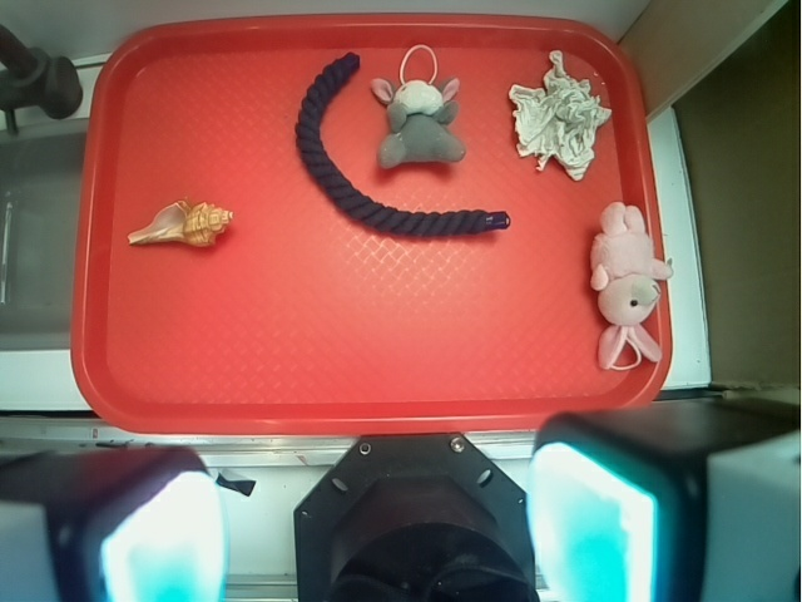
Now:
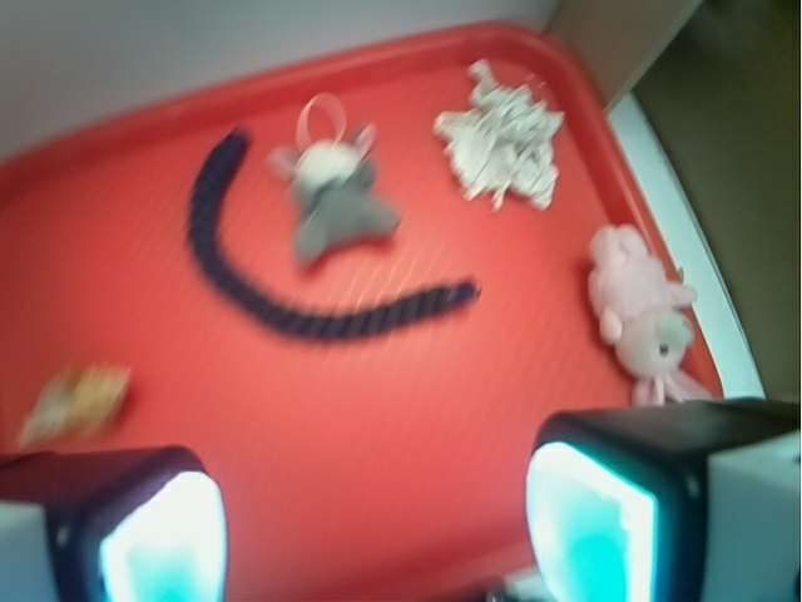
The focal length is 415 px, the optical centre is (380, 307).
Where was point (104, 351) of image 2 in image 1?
[211, 196]
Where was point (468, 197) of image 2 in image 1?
[520, 154]
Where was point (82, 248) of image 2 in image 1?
[210, 114]
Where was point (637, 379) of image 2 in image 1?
[609, 324]
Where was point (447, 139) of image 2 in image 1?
[515, 106]
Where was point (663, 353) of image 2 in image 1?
[632, 305]
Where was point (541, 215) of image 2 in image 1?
[573, 184]
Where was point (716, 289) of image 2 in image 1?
[694, 283]
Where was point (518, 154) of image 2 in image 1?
[566, 132]
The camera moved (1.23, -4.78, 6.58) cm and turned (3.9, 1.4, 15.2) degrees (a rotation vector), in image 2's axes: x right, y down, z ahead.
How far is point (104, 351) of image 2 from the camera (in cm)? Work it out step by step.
Match in image 1: (211, 196)
Lens distortion: too large to triangulate
Estimated depth: about 21.7 cm
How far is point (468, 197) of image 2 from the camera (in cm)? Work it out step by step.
Match in image 1: (520, 154)
Lens distortion: small
Corrected for the turn = (520, 154) rotated by (-3.9, -1.4, -15.2) degrees = (466, 157)
Parallax in y = 157 - 197 = -40 px
Pixels from centre = 157 - 307 = -150 px
Depth = (focal length * move down - pixels from centre * move ahead) / parallax = (415 * (-4.78) - (-150) * 6.58) / (-40) = (-1983.7 - (-987)) / (-40) = -996.7 / (-40) = 24.9 cm
